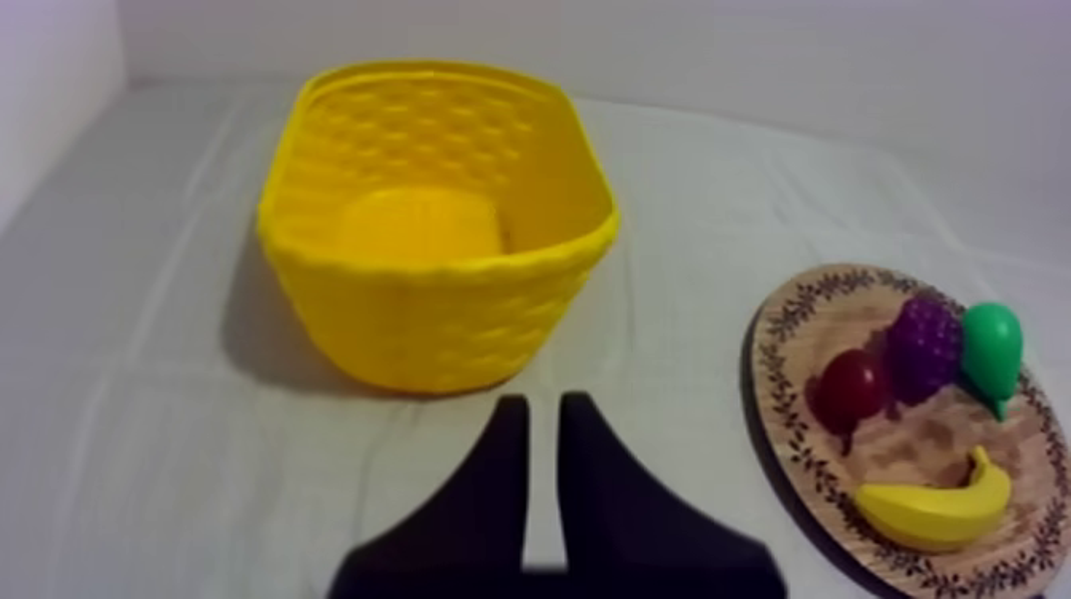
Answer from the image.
Input: Determine whether the basket is narrower than 13 centimetres.
Output: No
Input: The basket at (434, 223) to the banana at (939, 507), how far? (in cm) Just the number.
Output: 40.7
Input: From where this photo was taken, how far away is the banana? (in cm) Just the number.
Output: 29.6
Input: How far away does the basket sit from the point where this was shot? (in cm) Just the number.
Output: 46.9
